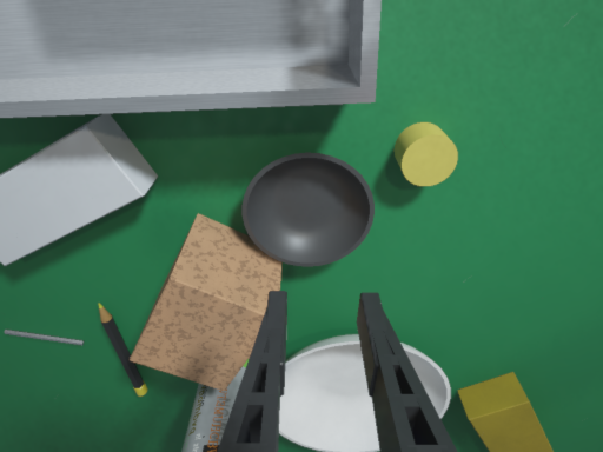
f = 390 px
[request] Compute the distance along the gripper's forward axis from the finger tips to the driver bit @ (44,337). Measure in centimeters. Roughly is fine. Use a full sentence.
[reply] To be level with the driver bit @ (44,337), the gripper must still advance 14 centimeters.
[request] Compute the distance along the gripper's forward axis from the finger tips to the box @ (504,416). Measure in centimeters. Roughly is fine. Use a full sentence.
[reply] To be level with the box @ (504,416), the gripper must still advance 11 centimeters.
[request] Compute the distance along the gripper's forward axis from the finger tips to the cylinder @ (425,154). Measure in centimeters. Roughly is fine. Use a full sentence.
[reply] To be level with the cylinder @ (425,154), the gripper must still advance 11 centimeters.
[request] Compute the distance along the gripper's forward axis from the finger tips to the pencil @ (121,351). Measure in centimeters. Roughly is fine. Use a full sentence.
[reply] To be level with the pencil @ (121,351), the gripper must still advance 13 centimeters.
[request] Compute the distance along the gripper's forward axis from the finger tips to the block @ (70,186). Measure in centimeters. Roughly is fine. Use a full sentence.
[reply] To be level with the block @ (70,186), the gripper must still advance 11 centimeters.
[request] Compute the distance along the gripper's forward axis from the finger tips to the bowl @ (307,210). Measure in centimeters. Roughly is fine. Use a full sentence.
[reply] To be level with the bowl @ (307,210), the gripper must still advance 13 centimeters.
